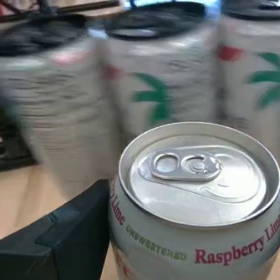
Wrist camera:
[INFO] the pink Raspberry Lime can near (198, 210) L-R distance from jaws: left: 4 mm
